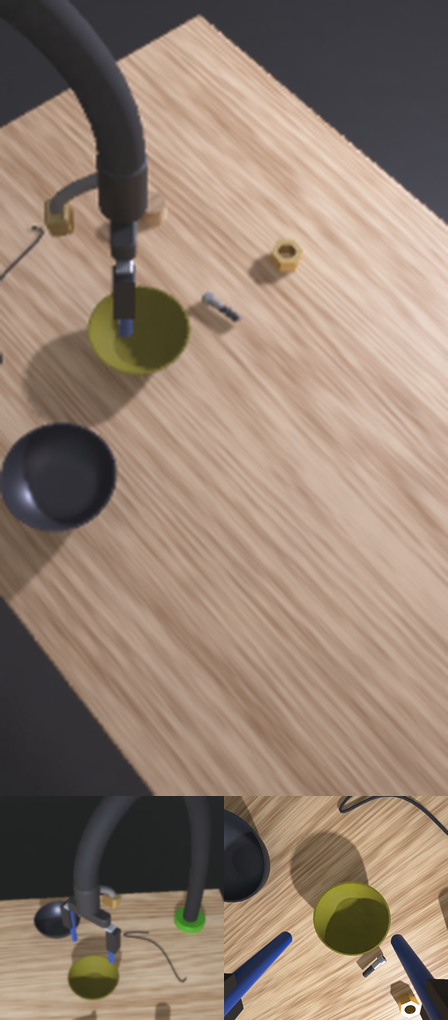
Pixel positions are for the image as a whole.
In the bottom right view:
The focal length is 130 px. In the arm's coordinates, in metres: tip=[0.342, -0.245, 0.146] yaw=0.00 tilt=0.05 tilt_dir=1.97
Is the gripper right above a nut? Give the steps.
Nut: pixel (410, 1009)
Going straight down, the gripper lands at: (349, 908)
Error right in the image ≈ 0.140 m
Error up in the image ≈ -0.224 m
Image right, in the arm's axes = (cos(yaw), sin(yaw)) = (cos(0.00), sin(0.00)) = (1.000, 0.000)
Image up, in the arm's axes = (-sin(yaw), cos(yaw)) = (0.000, 1.000)
Move = error right * image right + error up * image up = 0.140 * (1.000, 0.000) + (-0.224) * (0.000, 1.000) = (0.140, -0.224) m
Target = tip + move = (0.342, -0.245) + (0.140, -0.224) = (0.482, -0.469) m
Length of the move = sqrt(0.140^2 + (-0.224)^2) = 0.264 m
Lined up (within 0.02 m)? 0.264 >= 0.02, so no
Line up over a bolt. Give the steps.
Bolt: pixel (374, 965)
Going straight down, the gripper lands at: (349, 908)
Error right in the image ≈ 0.055 m
Error up in the image ≈ -0.114 m
Image right, in the arm's axes = (cos(yaw), sin(yaw)) = (cos(0.00), sin(0.00)) = (1.000, 0.000)
Image up, in the arm's axes = (-sin(yaw), cos(yaw)) = (0.000, 1.000)
Move = error right * image right + error up * image up = 0.055 * (1.000, 0.000) + (-0.114) * (0.000, 1.000) = (0.055, -0.114) m
Target = tip + move = (0.342, -0.245) + (0.055, -0.114) = (0.397, -0.359) m
Length of the move = sqrt(0.055^2 + (-0.114)^2) = 0.127 m
Lined up to begin with (within 0.02 m)? 0.127 >= 0.02, so no
